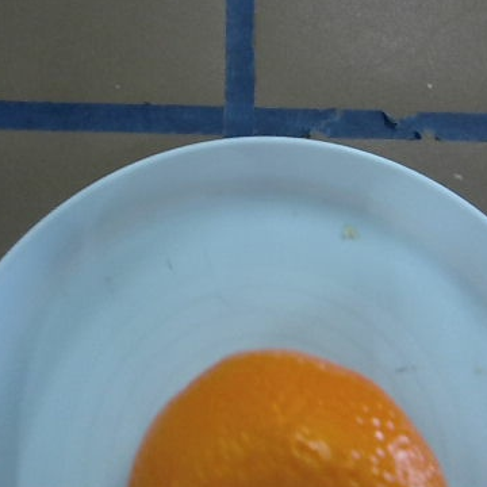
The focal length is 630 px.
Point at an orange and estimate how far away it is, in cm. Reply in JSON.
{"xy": [286, 426], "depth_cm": 15.6}
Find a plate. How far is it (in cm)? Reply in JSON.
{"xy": [196, 257], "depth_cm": 19.0}
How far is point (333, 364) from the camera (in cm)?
18.4
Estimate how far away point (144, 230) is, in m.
0.188
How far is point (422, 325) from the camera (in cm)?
18.7
